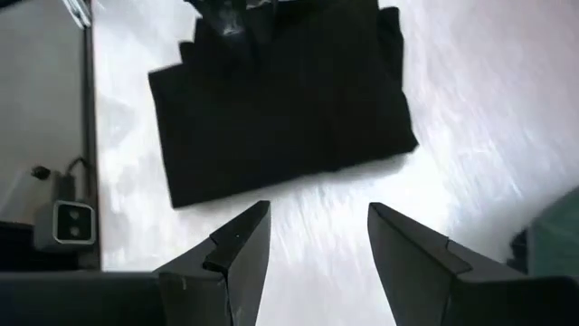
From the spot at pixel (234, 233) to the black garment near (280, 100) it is 9.9 inches.
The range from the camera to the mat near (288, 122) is 12.0 inches.
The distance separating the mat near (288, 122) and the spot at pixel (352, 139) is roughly 2.7 inches.
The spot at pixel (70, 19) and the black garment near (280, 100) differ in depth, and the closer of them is the black garment near (280, 100).
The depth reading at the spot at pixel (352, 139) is 11.1 inches.
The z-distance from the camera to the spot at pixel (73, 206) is 12.4 inches.
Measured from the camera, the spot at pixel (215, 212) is 12.5 inches away.
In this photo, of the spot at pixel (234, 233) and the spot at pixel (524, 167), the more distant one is the spot at pixel (524, 167).
